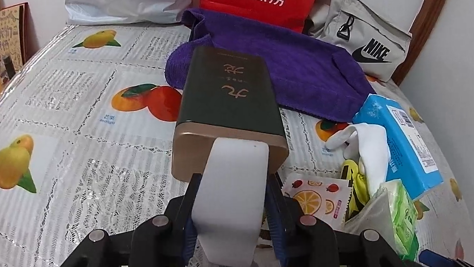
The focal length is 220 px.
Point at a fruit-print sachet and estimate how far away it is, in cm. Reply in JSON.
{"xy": [314, 197], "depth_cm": 16.0}
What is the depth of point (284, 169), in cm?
20.8
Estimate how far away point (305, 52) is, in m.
0.422
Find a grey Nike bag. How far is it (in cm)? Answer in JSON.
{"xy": [359, 40], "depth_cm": 41.4}
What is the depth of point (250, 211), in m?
0.083
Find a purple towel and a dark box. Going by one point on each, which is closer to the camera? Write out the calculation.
Purple towel: pixel (289, 71), depth ≈ 34.3 cm
Dark box: pixel (230, 96), depth ≈ 16.2 cm
Compare the depths: 16.2 < 34.3
Answer: dark box
